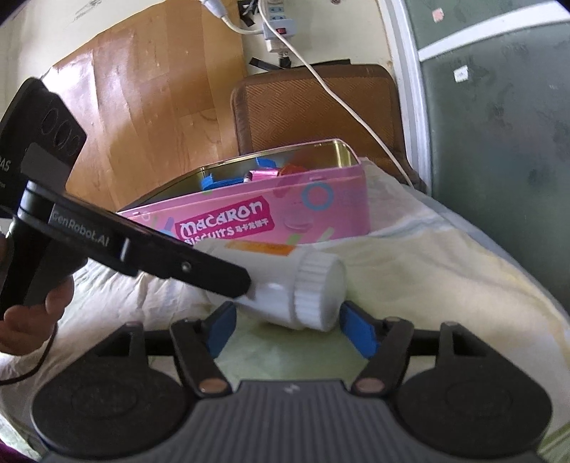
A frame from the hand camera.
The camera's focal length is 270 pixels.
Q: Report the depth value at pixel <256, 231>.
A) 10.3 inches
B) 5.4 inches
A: A)
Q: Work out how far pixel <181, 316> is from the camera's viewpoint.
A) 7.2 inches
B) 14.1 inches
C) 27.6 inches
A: A)
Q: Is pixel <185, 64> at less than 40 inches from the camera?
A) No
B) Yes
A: B)
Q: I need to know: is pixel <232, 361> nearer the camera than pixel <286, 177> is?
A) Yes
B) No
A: A)
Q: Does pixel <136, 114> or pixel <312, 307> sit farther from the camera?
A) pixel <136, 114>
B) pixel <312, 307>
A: A)
